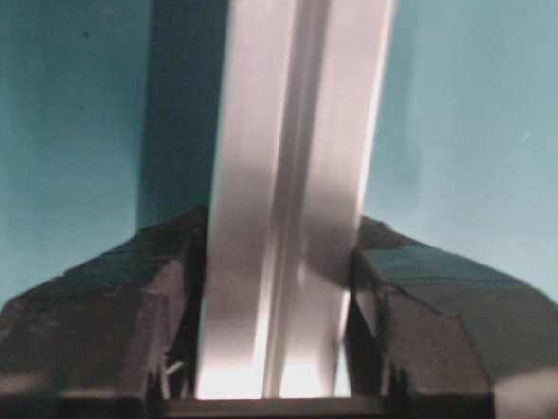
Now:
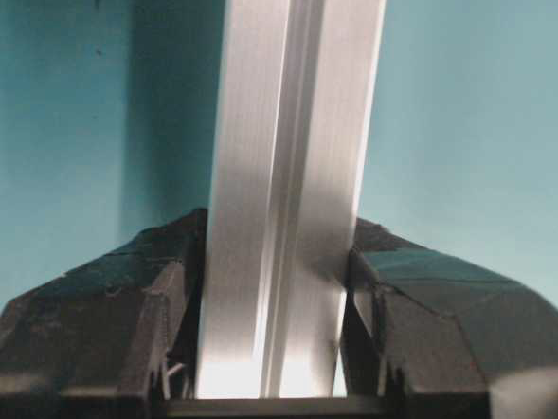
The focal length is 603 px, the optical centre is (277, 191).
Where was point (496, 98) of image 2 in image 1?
[550, 67]
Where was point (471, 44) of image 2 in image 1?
[521, 2]
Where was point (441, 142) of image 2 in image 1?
[484, 121]
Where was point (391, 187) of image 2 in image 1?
[426, 174]
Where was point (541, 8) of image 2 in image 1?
out of view
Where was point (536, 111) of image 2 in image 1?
out of view
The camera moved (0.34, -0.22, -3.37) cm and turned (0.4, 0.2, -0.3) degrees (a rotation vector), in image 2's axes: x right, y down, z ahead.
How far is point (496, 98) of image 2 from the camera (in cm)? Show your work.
Match in image 1: (550, 67)
Lens distortion: small
Without the rotation = (550, 67) rotated by (-0.4, -0.2, 0.3) degrees = (548, 73)
Shift in x = 548 - 496 = 52 px
Pixels from centre = 548 - 277 = 271 px
Depth = (focal length · move right - pixels from centre · move ahead) / shift = (603 · 0.34 - 271 · (-3.37)) / 52 = (205.02 - (-913.27)) / 52 = 1118.29 / 52 = 21.5 cm
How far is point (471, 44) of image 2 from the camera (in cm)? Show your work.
Match in image 1: (521, 2)
Lens distortion: small
Without the rotation = (521, 2) rotated by (-0.4, -0.2, 0.3) degrees = (519, 8)
Shift in x = 519 - 471 = 48 px
Pixels from centre = 519 - 277 = 242 px
Depth = (focal length · move right - pixels from centre · move ahead) / shift = (603 · 0.34 - 242 · (-3.37)) / 48 = (205.02 - (-815.54)) / 48 = 1020.56 / 48 = 21.3 cm
